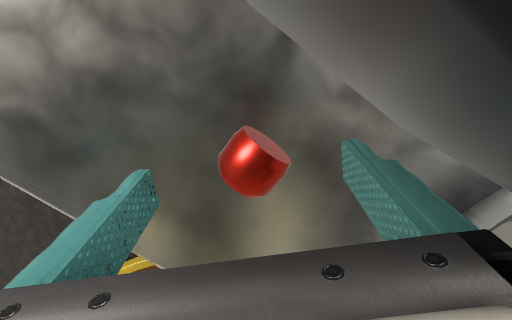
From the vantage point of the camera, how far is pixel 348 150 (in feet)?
0.540

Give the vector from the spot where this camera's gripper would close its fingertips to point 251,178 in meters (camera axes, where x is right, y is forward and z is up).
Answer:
(0.002, 0.010, -0.003)

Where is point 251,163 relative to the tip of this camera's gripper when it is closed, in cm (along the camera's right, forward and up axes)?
(0.2, 0.8, 0.6)

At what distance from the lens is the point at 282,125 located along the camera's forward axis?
29.9cm

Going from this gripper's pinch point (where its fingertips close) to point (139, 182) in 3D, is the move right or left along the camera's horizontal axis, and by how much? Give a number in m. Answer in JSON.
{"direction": "left", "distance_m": 0.057}

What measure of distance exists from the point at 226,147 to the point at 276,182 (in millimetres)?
40

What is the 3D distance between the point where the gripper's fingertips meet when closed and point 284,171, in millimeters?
31

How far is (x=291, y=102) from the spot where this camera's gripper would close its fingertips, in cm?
12.8

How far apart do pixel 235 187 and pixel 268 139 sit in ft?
0.147

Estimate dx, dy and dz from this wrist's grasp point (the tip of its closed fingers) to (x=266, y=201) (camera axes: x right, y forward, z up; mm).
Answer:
(16, 141, -35)

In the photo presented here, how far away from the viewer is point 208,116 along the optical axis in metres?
0.296

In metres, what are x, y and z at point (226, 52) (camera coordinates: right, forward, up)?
(-0.026, 0.277, 0.094)

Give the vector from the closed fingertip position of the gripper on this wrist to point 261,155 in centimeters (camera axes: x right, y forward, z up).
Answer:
(0.8, 0.7, 1.1)

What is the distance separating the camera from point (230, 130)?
30.1 cm

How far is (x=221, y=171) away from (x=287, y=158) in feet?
0.149

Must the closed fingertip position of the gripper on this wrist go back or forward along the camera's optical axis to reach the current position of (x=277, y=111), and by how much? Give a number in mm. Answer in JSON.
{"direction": "forward", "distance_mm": 109}

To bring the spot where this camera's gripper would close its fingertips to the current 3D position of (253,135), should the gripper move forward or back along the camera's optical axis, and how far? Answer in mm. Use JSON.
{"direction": "forward", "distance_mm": 21}

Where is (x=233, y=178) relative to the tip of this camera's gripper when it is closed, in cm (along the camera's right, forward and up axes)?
(-0.9, 1.2, -0.3)

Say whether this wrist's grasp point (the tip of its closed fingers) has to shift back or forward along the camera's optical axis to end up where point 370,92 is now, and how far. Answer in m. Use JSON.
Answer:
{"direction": "back", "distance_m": 0.044}

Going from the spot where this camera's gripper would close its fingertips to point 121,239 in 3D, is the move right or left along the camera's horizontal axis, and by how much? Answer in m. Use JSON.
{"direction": "left", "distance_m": 0.055}
